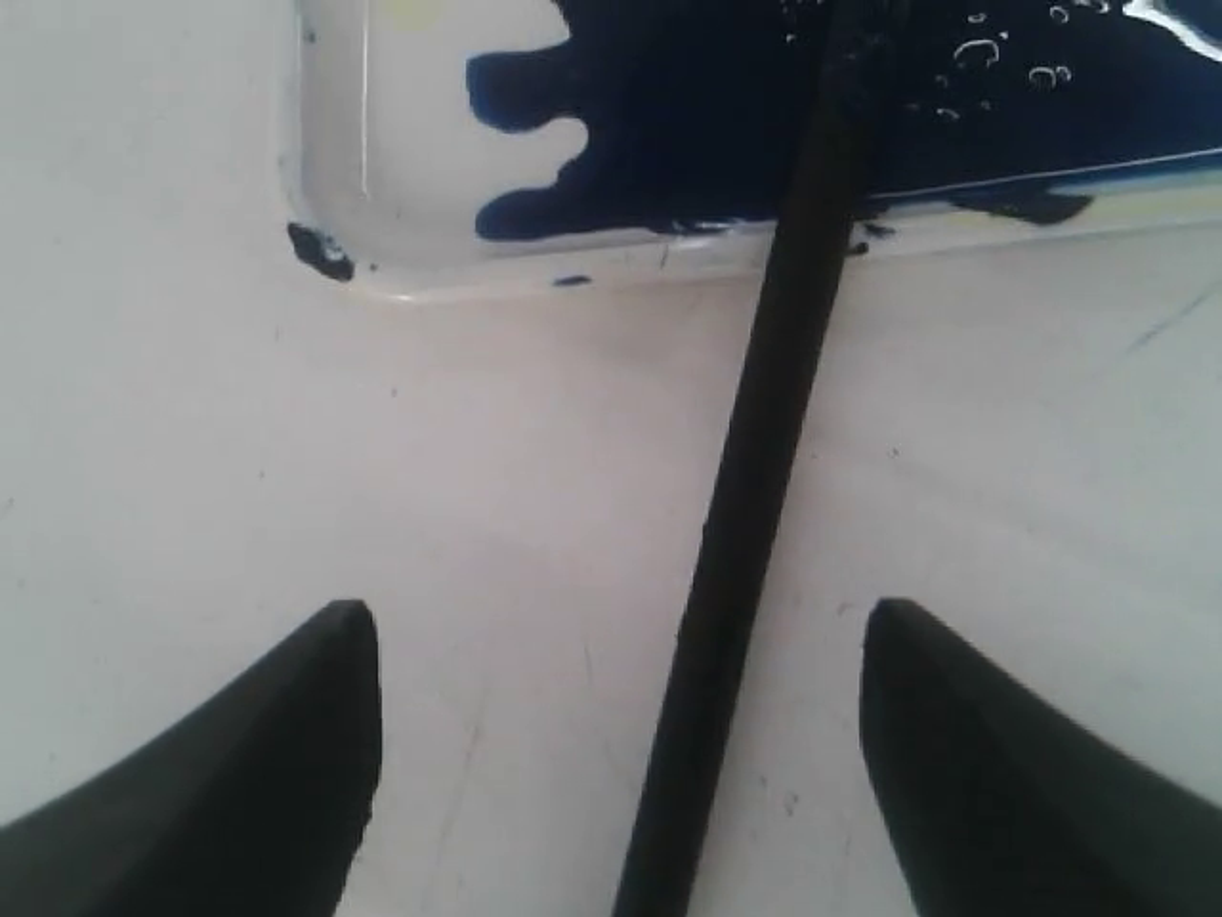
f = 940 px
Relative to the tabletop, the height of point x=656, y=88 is 0 millimeters.
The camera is 171 millimeters above the tabletop.
